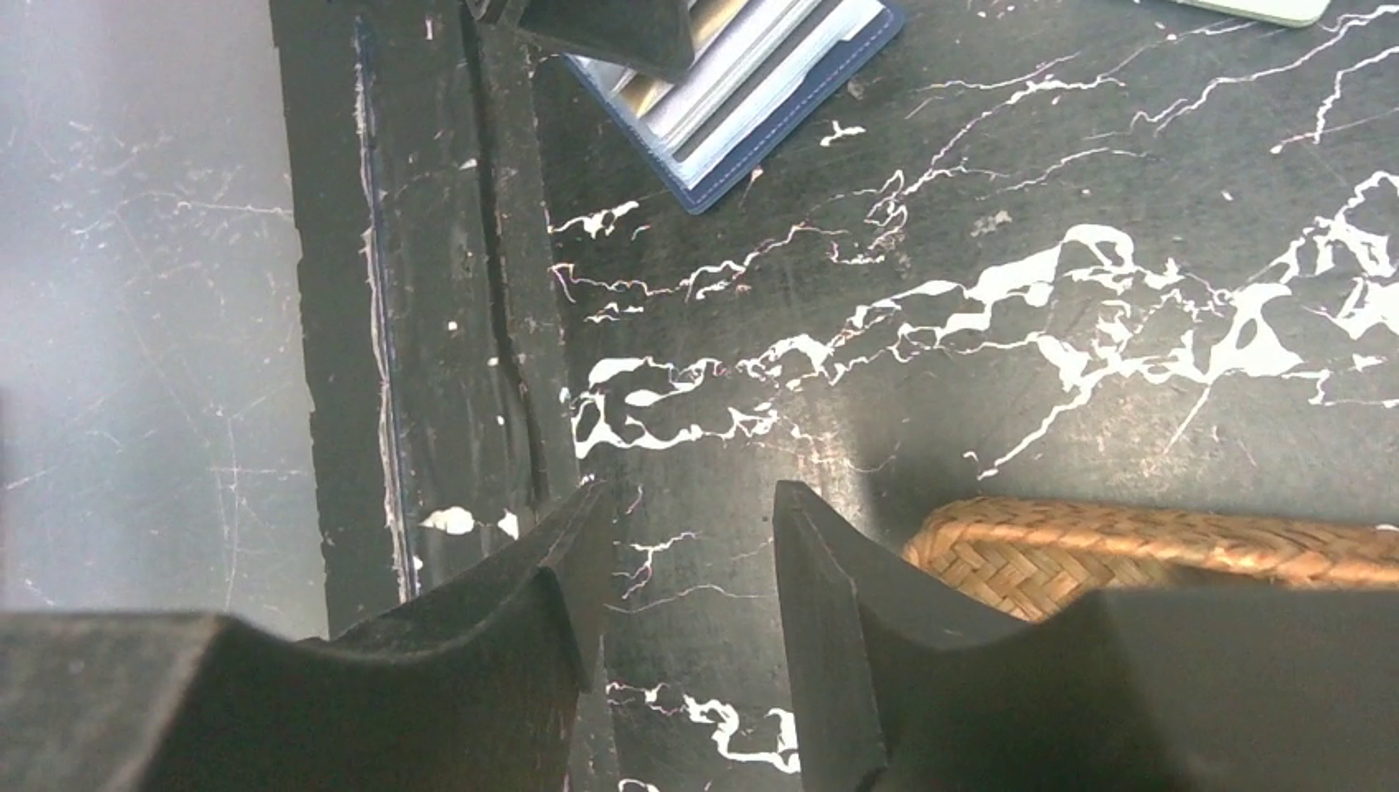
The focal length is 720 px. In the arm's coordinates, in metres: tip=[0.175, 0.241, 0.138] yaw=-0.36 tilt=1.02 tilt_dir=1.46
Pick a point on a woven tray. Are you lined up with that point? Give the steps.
Woven tray: at (1119, 537)
Going straight down, the gripper lands at: (803, 479)
Error right in the image ~ 0.093 m
Error up in the image ~ -0.013 m
Image right, in the arm's axes = (cos(yaw), sin(yaw)) = (cos(-0.36), sin(-0.36)) = (0.936, -0.352)
Image up, in the arm's axes = (-sin(yaw), cos(yaw)) = (0.352, 0.936)
Move = error right * image right + error up * image up = 0.093 * (0.936, -0.352) + (-0.013) * (0.352, 0.936) = (0.082, -0.045) m
Target = tip + move = (0.175, 0.241) + (0.082, -0.045) = (0.257, 0.196) m
Distance to move = sqrt(0.082**2 + (-0.045)**2) = 0.094 m
Lined up (within 0.02 m)? 0.094 >= 0.02, so no
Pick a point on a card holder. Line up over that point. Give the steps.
Card holder: at (789, 48)
Going straight down, the gripper lands at: (803, 479)
Error right in the image ~ 0.006 m
Error up in the image ~ 0.152 m
Image right, in the arm's axes = (cos(yaw), sin(yaw)) = (cos(-0.36), sin(-0.36)) = (0.936, -0.352)
Image up, in the arm's axes = (-sin(yaw), cos(yaw)) = (0.352, 0.936)
Move = error right * image right + error up * image up = 0.006 * (0.936, -0.352) + 0.152 * (0.352, 0.936) = (0.059, 0.140) m
Target = tip + move = (0.175, 0.241) + (0.059, 0.140) = (0.234, 0.381) m
Distance to move = sqrt(0.059**2 + 0.140**2) = 0.152 m
Lined up already (within 0.02 m)? 0.152 >= 0.02, so no
